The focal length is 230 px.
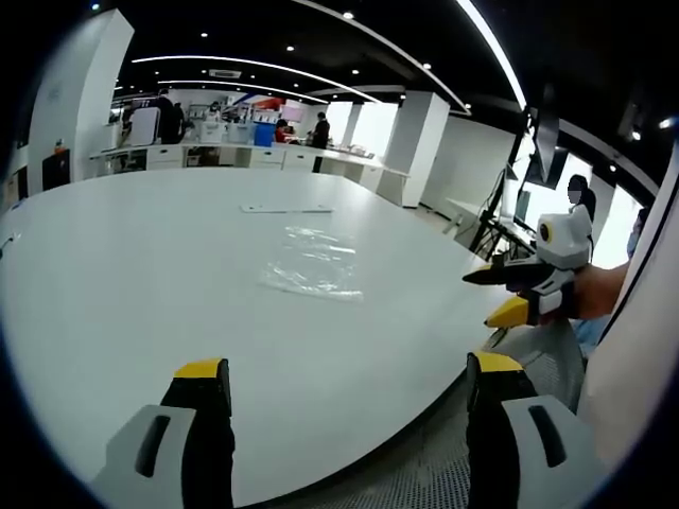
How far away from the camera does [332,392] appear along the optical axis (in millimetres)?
210

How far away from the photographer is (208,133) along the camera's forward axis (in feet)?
5.80

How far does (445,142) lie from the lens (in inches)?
170.45

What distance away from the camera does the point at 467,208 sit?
7.155 feet

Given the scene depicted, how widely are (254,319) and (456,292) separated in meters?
0.43

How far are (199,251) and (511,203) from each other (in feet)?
3.96

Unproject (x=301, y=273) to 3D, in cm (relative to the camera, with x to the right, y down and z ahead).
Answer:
(-7.7, 3.2, 39.0)

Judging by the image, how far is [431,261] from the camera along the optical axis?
58.4 cm

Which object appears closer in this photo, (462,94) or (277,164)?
(277,164)

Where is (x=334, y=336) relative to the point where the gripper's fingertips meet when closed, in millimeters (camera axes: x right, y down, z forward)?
(-12, 59, 161)

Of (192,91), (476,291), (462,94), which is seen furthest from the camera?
(192,91)

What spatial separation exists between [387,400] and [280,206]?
58.4 cm

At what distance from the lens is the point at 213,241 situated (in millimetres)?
394

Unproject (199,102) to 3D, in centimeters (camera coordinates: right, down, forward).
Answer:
(-424.6, -443.6, 435.3)

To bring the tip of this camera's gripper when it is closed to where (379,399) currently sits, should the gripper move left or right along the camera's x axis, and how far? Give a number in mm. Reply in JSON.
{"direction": "right", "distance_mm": 40}

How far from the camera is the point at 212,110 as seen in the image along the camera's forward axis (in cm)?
452.0

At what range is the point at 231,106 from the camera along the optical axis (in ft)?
15.78

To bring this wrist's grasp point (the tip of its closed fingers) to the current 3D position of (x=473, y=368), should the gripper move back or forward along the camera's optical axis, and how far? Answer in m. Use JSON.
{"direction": "back", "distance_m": 0.040}

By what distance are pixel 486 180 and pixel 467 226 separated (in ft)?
7.42

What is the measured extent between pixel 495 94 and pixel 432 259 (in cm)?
431.2

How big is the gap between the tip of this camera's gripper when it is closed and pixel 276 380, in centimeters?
13.7

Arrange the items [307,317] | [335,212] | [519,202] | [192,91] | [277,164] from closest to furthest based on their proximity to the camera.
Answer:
1. [307,317]
2. [335,212]
3. [519,202]
4. [277,164]
5. [192,91]

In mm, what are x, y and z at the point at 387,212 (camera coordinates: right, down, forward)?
(169, -170, 887)

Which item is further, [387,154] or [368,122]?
[368,122]

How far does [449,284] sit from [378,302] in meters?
0.23

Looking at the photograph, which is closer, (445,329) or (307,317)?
(307,317)

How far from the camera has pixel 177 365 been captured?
0.562 ft
